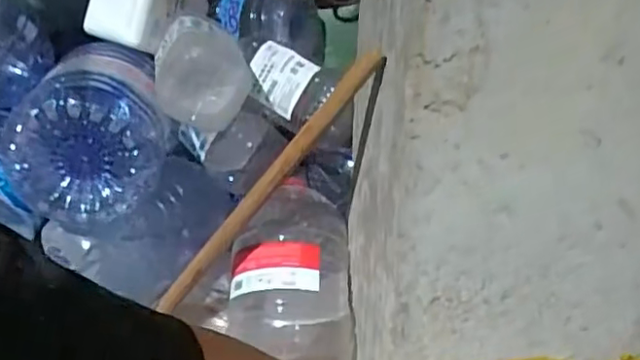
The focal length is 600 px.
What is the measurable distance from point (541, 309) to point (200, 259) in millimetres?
609

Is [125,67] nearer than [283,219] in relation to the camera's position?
Yes

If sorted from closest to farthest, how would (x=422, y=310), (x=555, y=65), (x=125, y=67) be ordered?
(x=555, y=65)
(x=422, y=310)
(x=125, y=67)

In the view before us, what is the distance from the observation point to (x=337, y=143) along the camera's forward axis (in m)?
1.292

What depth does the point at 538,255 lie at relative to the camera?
0.959m

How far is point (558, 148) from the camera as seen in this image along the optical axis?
0.897 m

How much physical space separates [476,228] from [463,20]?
315 millimetres

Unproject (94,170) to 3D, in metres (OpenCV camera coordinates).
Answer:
(-0.350, -0.014, 0.928)

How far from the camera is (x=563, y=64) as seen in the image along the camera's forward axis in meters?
0.850

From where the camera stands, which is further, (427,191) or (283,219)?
(283,219)

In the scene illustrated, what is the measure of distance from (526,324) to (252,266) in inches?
19.56

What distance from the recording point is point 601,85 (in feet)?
2.844

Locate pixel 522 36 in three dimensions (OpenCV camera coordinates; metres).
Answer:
(0.275, -0.195, 0.813)

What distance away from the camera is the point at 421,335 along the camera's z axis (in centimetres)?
96.8

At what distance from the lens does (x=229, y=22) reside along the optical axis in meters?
1.324

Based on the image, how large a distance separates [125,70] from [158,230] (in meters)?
0.322

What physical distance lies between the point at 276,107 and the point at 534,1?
0.540m

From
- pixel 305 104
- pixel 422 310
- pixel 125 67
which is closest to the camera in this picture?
pixel 422 310

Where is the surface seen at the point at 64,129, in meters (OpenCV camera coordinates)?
(-0.378, -0.074, 0.883)

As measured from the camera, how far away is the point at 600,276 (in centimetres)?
100.8

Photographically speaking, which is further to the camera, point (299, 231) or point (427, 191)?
point (299, 231)

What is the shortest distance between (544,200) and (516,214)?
0.047 meters

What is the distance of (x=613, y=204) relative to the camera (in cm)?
96.3
